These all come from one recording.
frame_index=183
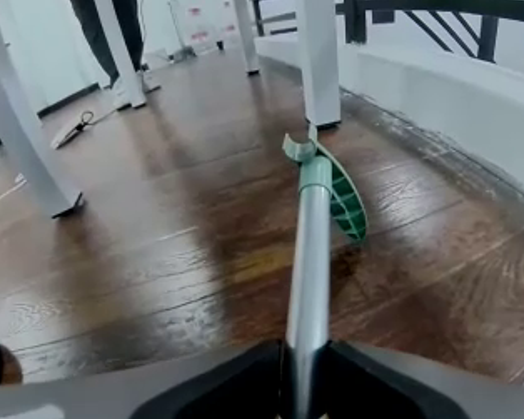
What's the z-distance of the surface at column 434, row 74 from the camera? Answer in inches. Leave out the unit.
13.2

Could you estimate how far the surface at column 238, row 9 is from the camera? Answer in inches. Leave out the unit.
34.5

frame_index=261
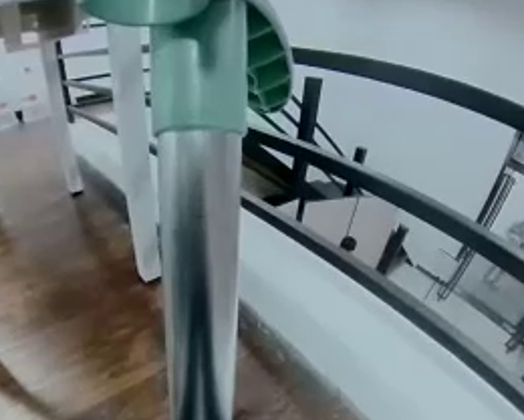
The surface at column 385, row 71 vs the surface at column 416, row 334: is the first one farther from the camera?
no

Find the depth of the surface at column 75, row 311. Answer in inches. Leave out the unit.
26.4

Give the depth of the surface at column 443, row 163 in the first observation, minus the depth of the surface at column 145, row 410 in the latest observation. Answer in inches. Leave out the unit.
-7.1

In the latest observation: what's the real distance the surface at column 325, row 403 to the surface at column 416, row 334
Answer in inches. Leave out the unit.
9.8

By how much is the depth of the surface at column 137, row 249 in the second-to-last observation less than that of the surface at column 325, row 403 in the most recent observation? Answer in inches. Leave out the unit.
9.8

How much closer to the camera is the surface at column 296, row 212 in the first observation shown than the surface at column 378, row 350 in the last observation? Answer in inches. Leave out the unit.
11.3

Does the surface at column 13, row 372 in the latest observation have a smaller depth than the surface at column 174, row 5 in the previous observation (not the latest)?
yes

